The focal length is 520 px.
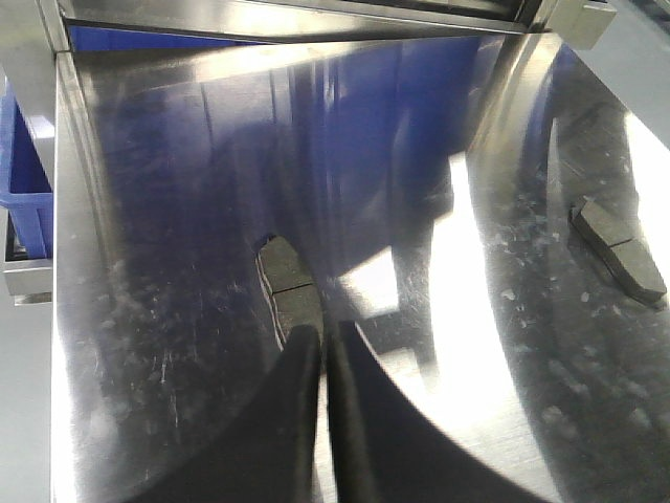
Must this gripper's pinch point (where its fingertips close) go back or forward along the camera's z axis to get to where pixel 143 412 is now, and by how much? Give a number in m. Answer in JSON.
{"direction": "forward", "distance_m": 0.197}

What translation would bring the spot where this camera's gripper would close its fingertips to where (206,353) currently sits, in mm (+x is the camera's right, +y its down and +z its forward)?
(-77, 54, 226)

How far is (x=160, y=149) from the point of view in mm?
460

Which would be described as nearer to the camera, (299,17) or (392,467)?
(392,467)

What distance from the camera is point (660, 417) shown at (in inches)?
14.28

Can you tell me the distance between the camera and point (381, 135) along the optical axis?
515 mm

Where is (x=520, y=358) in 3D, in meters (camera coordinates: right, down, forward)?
(0.144, 0.095, 0.377)

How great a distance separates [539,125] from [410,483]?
56.7 cm

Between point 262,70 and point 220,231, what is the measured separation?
0.22 m

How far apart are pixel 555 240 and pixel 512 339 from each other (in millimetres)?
119

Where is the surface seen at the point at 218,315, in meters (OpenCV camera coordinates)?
(-0.073, 0.062, 0.365)

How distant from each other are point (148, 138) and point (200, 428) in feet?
0.87

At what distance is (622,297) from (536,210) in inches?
4.01

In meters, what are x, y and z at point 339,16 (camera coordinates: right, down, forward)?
(0.020, -0.244, 0.596)

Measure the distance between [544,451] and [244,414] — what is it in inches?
12.71

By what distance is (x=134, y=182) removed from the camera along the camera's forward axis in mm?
431

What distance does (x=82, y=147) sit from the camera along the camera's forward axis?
0.45 m

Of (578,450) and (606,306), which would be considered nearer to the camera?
(578,450)

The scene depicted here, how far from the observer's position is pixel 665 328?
41.1 centimetres

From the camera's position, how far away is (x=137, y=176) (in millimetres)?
437

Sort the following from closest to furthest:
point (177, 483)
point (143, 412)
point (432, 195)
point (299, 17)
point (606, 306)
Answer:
1. point (177, 483)
2. point (143, 412)
3. point (606, 306)
4. point (432, 195)
5. point (299, 17)

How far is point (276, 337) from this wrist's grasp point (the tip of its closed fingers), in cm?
24.5

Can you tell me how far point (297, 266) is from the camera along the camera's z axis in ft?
1.27

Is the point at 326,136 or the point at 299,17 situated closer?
the point at 326,136

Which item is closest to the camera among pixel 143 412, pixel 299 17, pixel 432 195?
pixel 143 412

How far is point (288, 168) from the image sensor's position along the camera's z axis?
46.7 centimetres

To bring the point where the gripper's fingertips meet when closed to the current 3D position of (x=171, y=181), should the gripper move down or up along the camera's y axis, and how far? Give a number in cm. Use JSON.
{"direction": "up", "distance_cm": 6.9}
